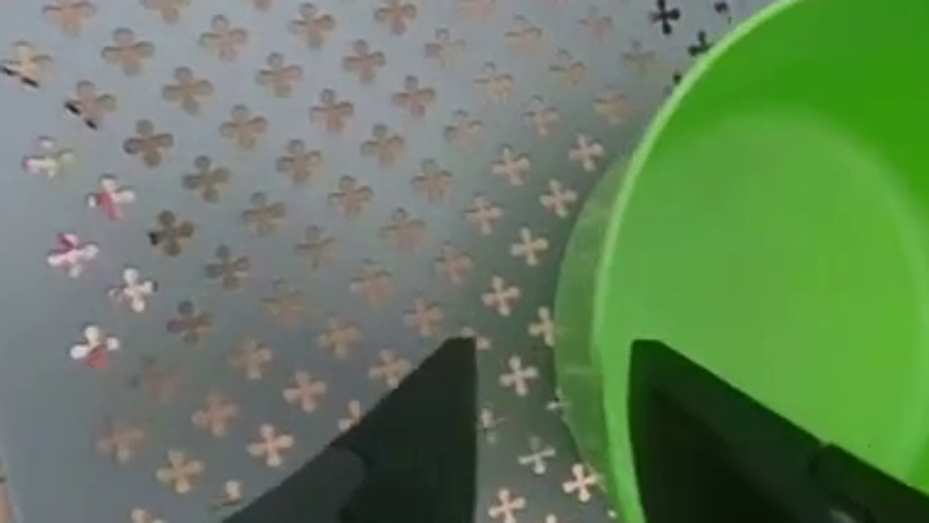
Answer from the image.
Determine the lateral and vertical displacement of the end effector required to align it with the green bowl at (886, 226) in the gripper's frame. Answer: To point right at the green bowl at (886, 226), I need to shift 78 millimetres right and 4 millimetres up.
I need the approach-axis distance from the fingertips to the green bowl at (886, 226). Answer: The approach-axis offset between the TCP and the green bowl at (886, 226) is 66 millimetres.
